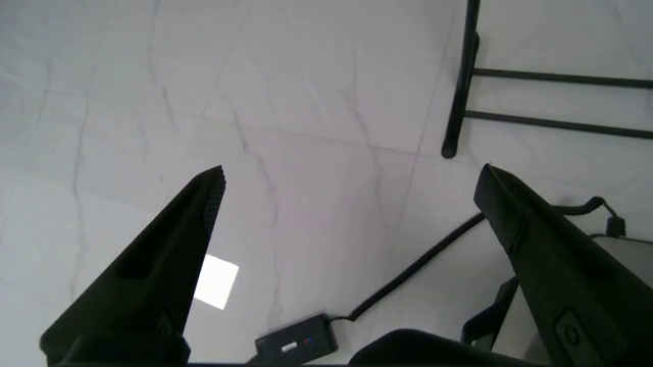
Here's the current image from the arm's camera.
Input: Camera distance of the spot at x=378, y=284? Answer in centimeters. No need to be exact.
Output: 88 centimeters
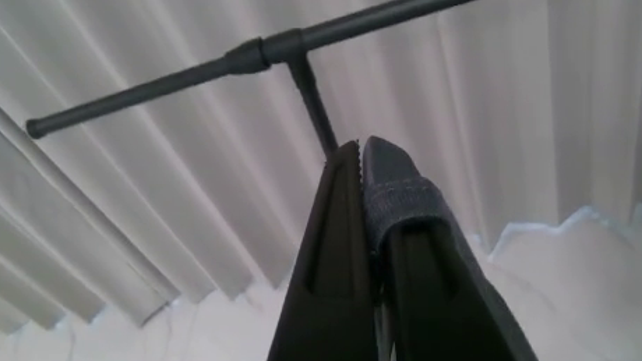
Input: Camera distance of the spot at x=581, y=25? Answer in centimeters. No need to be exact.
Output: 105 centimeters
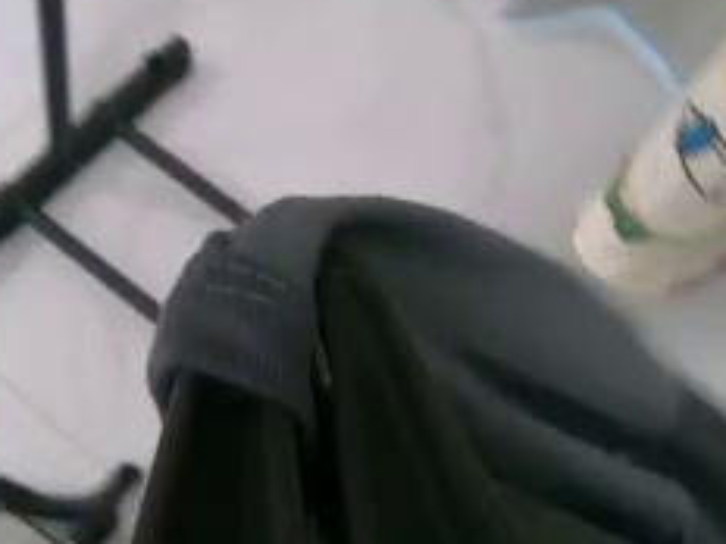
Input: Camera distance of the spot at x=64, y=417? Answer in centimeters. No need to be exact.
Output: 90 centimeters
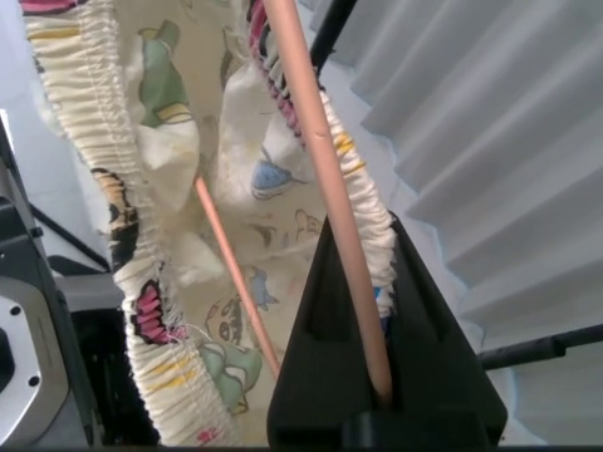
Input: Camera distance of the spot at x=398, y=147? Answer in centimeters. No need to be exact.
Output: 158 centimeters
